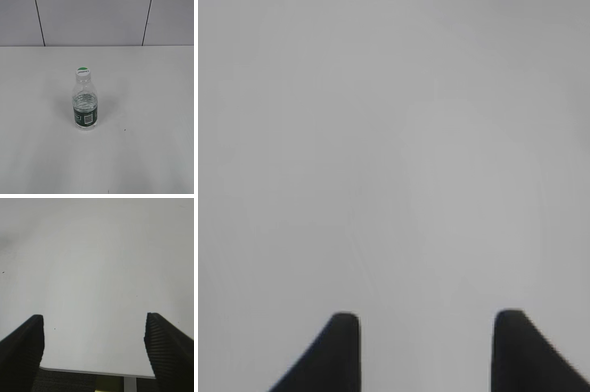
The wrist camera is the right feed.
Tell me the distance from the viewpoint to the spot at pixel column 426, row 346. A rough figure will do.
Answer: Looks like 38cm.
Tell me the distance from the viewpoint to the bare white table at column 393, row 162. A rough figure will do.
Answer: Looks like 50cm.
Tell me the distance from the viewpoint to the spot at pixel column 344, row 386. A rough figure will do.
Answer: Looks like 10cm.
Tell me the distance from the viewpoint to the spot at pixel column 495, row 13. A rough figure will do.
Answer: Looks like 65cm.
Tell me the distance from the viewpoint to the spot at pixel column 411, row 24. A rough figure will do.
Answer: Looks like 65cm.
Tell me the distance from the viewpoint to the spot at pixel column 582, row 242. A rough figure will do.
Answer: Looks like 43cm.
